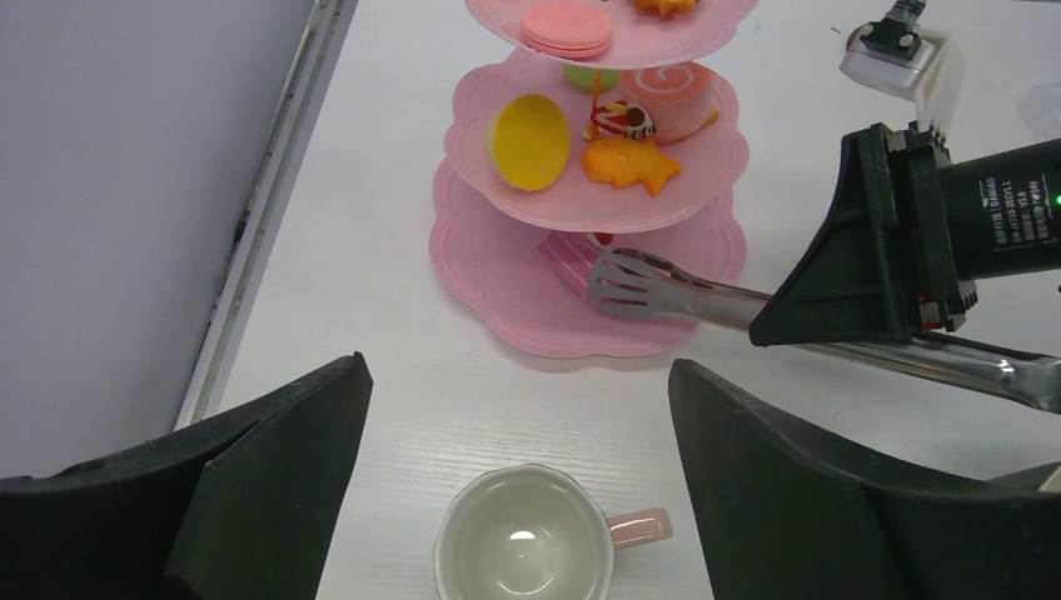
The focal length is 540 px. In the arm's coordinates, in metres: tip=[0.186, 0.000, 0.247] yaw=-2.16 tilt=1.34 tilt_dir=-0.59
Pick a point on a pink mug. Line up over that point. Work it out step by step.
Pink mug: pixel (526, 538)
Spot straight below the gripper: (529, 457)
Gap right in the image ≈ -0.002 m
Gap up in the image ≈ -0.036 m
Image right, in the arm's axes = (cos(yaw), sin(yaw)) = (cos(-2.16), sin(-2.16)) = (-0.556, -0.831)
Image up, in the arm's axes = (-sin(yaw), cos(yaw)) = (0.831, -0.556)
Move = gap right · image right + gap up · image up = -0.002 · (-0.556, -0.831) + (-0.036) · (0.831, -0.556) = (-0.029, 0.022) m
Goal = tip + move = (0.186, 0.000) + (-0.029, 0.022) = (0.157, 0.022) m
Length of the move = √((-0.029)² + 0.022²) = 0.036 m
Lined up before the move (within 0.02 m)? 0.036 ≥ 0.02, so no
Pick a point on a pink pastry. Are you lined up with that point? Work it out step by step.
Pink pastry: pixel (569, 256)
Spot straight below the gripper: (529, 457)
Gap right in the image ≈ 0.028 m
Gap up in the image ≈ 0.175 m
Image right, in the arm's axes = (cos(yaw), sin(yaw)) = (cos(-2.16), sin(-2.16)) = (-0.556, -0.831)
Image up, in the arm's axes = (-sin(yaw), cos(yaw)) = (0.831, -0.556)
Move = gap right · image right + gap up · image up = 0.028 · (-0.556, -0.831) + 0.175 · (0.831, -0.556) = (0.130, -0.121) m
Goal = tip + move = (0.186, 0.000) + (0.130, -0.121) = (0.316, -0.121) m
Length of the move = √(0.130² + (-0.121)²) = 0.178 m
Lined up (within 0.02 m)? 0.178 ≥ 0.02, so no
